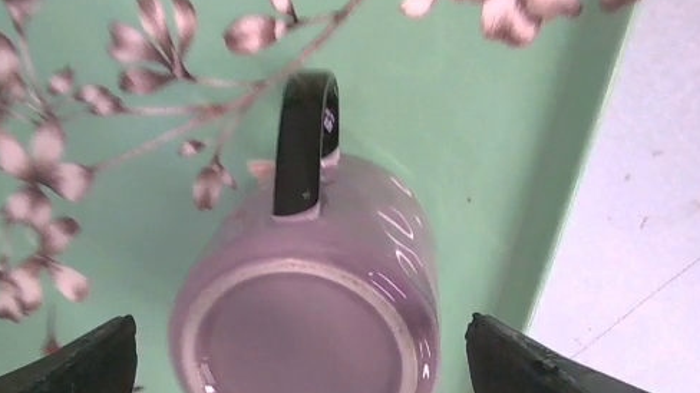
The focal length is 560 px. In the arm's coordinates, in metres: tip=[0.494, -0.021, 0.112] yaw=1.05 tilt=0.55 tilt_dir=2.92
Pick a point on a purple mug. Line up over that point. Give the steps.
Purple mug: at (306, 313)
Going straight down, the gripper lands at: (304, 322)
Gap right in the picture ~ 0.001 m
Gap up in the picture ~ 0.003 m
Picture right, in the arm's axes = (cos(yaw), sin(yaw)) = (cos(1.05), sin(1.05)) = (0.498, 0.867)
Picture up, in the arm's axes = (-sin(yaw), cos(yaw)) = (-0.867, 0.498)
Move = gap right * picture right + gap up * picture up = 0.001 * (0.498, 0.867) + 0.003 * (-0.867, 0.498) = (-0.002, 0.002) m
Goal = tip + move = (0.494, -0.021) + (-0.002, 0.002) = (0.492, -0.019) m
Distance to move = sqrt((-0.002)**2 + 0.002**2) = 0.003 m
Lined up already (within 0.02 m)? 0.003 < 0.02, so yes
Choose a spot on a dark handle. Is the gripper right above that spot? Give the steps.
Dark handle: at (309, 124)
Going straight down, the gripper lands at: (304, 322)
Gap right in the picture ~ -0.002 m
Gap up in the picture ~ 0.050 m
Picture right, in the arm's axes = (cos(yaw), sin(yaw)) = (cos(1.05), sin(1.05)) = (0.498, 0.867)
Picture up, in the arm's axes = (-sin(yaw), cos(yaw)) = (-0.867, 0.498)
Move = gap right * picture right + gap up * picture up = -0.002 * (0.498, 0.867) + 0.050 * (-0.867, 0.498) = (-0.044, 0.023) m
Goal = tip + move = (0.494, -0.021) + (-0.044, 0.023) = (0.450, 0.002) m
Distance to move = sqrt((-0.044)**2 + 0.023**2) = 0.050 m
Lined up (within 0.02 m)? 0.050 >= 0.02, so no
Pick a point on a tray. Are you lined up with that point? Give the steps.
Tray: at (481, 121)
Going straight down, the gripper lands at: (304, 322)
Gap right in the picture ~ 0.051 m
Gap up in the picture ~ 0.044 m
Picture right, in the arm's axes = (cos(yaw), sin(yaw)) = (cos(1.05), sin(1.05)) = (0.498, 0.867)
Picture up, in the arm's axes = (-sin(yaw), cos(yaw)) = (-0.867, 0.498)
Move = gap right * picture right + gap up * picture up = 0.051 * (0.498, 0.867) + 0.044 * (-0.867, 0.498) = (-0.013, 0.066) m
Goal = tip + move = (0.494, -0.021) + (-0.013, 0.066) = (0.481, 0.045) m
Distance to move = sqrt((-0.013)**2 + 0.066**2) = 0.067 m
Lined up (within 0.02 m)? 0.067 >= 0.02, so no
